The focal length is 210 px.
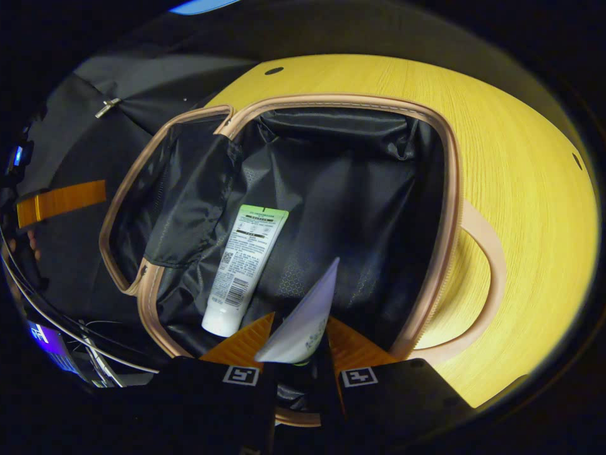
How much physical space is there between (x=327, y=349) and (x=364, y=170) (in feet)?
0.574

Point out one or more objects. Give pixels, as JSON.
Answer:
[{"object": "yellow wooden table", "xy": [521, 158]}]

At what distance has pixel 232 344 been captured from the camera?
86 mm

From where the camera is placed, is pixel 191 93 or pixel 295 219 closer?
pixel 295 219

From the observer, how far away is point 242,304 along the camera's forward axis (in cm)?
16.2

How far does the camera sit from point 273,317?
128 mm

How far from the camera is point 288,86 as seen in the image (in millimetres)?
335

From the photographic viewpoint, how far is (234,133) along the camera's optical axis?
0.197m

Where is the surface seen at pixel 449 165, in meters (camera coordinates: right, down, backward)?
(0.100, -0.049, -0.104)

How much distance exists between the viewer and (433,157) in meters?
0.131

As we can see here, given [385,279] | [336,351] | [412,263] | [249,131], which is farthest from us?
[249,131]

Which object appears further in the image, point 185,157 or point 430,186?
point 185,157

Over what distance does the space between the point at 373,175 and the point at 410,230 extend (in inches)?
2.91

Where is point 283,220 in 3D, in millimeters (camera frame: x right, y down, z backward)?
(-19, -8, -195)

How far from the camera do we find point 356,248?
0.540 ft

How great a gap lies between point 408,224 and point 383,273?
4.9 cm

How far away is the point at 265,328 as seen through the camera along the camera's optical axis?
0.109 meters

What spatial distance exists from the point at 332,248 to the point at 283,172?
113 mm
